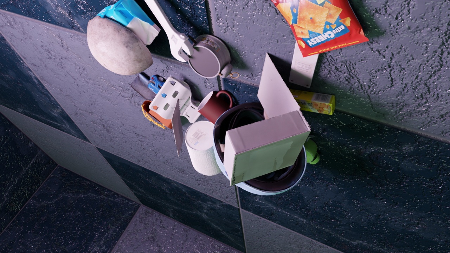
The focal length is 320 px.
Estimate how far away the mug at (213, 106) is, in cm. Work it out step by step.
Opposite edges: (202, 116), (229, 91)
Actual size ≈ 10.3 cm
Size in pixels = sqrt((229 - 202)^2 + (116 - 91)^2) = 37 px
Distance = focal length * actual size / size in pixels = 320 * 10.3 / 37 = 89.1 cm
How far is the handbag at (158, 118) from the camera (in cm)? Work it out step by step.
Opposite edges: (141, 106), (181, 126)
Actual size ≈ 15.2 cm
Size in pixels = sqrt((181 - 141)^2 + (126 - 106)^2) = 45 px
Distance = focal length * actual size / size in pixels = 320 * 15.2 / 45 = 108.1 cm
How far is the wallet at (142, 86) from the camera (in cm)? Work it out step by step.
Opposite edges: (135, 77), (155, 95)
Actual size ≈ 8.9 cm
Size in pixels = sqrt((155 - 135)^2 + (95 - 77)^2) = 27 px
Distance = focal length * actual size / size in pixels = 320 * 8.9 / 27 = 105.5 cm
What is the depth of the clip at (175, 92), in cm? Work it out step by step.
Opposite edges: (158, 91), (198, 118)
Actual size ≈ 14.6 cm
Size in pixels = sqrt((198 - 158)^2 + (118 - 91)^2) = 48 px
Distance = focal length * actual size / size in pixels = 320 * 14.6 / 48 = 97.3 cm
